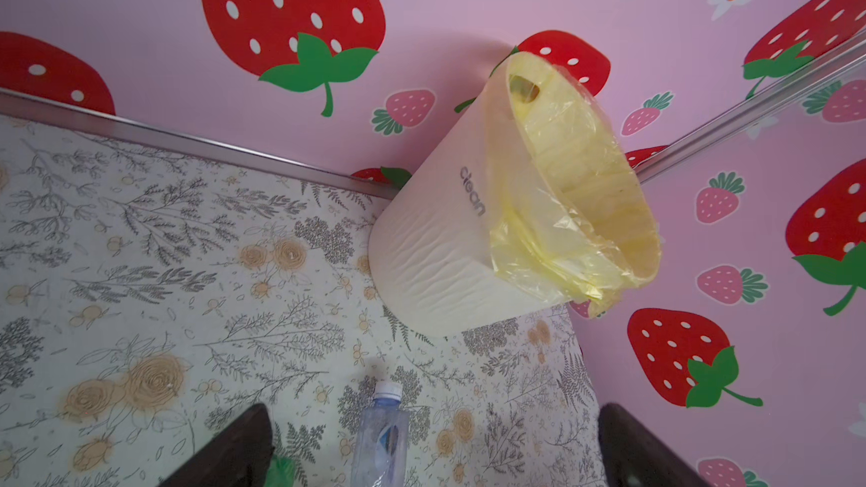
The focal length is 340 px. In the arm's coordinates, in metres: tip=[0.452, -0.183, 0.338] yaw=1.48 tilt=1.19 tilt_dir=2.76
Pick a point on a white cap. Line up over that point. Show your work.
White cap: at (386, 388)
Where the gripper would land: (225, 475)
Error right in the picture ≈ 0.137 m
Error up in the picture ≈ 0.079 m
Picture right, in the arm's axes = (cos(yaw), sin(yaw)) = (cos(1.48), sin(1.48)) = (0.091, 0.996)
Picture up, in the arm's axes = (-sin(yaw), cos(yaw)) = (-0.996, 0.091)
Move = error right × picture right + error up × picture up = 0.137 × (0.091, 0.996) + 0.079 × (-0.996, 0.091) = (-0.066, 0.144) m
Target = tip + move = (0.452, -0.183) + (-0.066, 0.144) = (0.386, -0.039) m
Distance to move = √((-0.066)² + 0.144²) = 0.158 m
Lined up before moving (within 0.02 m)? 0.158 ≥ 0.02, so no
